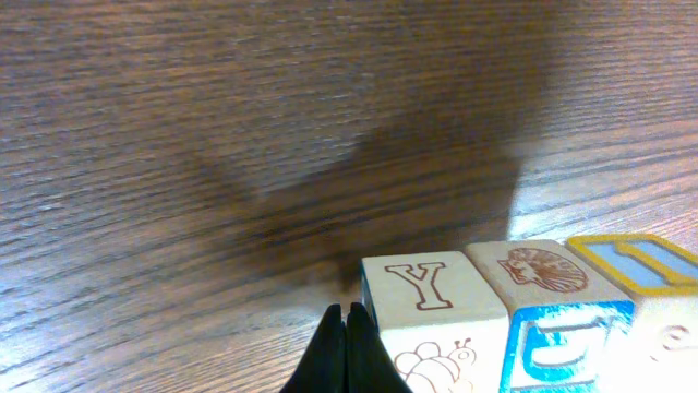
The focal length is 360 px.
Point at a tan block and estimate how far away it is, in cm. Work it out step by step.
Pixel: (434, 306)
Endpoints: (376, 324), (508, 321)
Size in pixels = √((508 - 376)² + (324 - 321)²) = 132 px
Real size ≈ 3.0 cm
Depth = focal length · real size / size in pixels = 360 · 3.0 / 132 = 8.2 cm
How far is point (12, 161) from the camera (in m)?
0.07
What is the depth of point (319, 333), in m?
0.08
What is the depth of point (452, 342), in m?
0.08
